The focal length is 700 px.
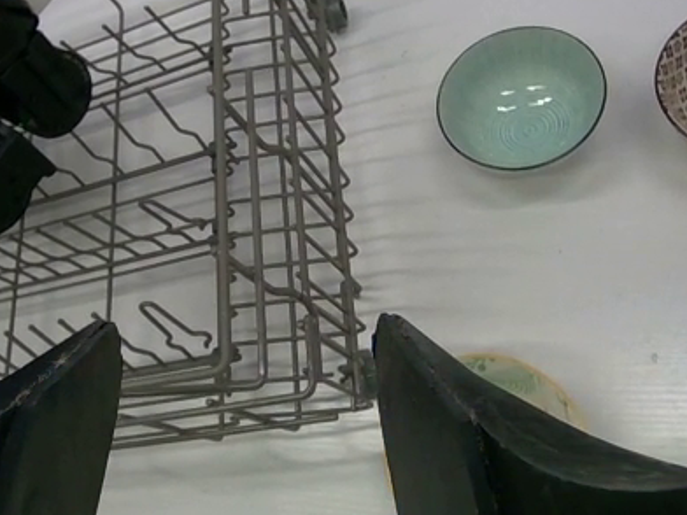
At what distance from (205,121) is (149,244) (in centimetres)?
12.2

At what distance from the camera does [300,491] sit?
50.2 cm

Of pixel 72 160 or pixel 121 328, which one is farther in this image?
pixel 72 160

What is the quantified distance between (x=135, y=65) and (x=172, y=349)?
29.8cm

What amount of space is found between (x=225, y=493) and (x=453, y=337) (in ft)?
0.678

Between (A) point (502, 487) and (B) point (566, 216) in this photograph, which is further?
(B) point (566, 216)

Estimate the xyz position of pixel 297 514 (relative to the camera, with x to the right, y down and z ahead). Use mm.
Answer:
(-34, 184, 497)

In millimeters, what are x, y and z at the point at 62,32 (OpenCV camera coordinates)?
(-310, -249, 730)

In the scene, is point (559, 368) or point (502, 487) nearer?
point (502, 487)

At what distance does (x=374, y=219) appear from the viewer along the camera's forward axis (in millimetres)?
546

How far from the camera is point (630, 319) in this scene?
0.472m

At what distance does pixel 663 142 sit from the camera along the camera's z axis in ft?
1.648

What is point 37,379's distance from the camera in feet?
0.336

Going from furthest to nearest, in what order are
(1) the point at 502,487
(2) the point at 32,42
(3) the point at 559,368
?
(3) the point at 559,368 → (2) the point at 32,42 → (1) the point at 502,487

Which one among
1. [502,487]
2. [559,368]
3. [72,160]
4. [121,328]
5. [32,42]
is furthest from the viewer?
[72,160]

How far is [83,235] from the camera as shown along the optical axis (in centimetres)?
61.6

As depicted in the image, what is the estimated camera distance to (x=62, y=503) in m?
0.104

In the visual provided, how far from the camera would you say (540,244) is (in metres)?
0.504

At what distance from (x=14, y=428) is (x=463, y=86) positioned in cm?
47.1

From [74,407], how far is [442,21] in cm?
54.1

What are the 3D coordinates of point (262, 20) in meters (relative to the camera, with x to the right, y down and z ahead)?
(-0.075, -0.217, 0.624)

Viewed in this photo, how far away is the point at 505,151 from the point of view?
0.511 metres

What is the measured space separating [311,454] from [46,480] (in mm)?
426
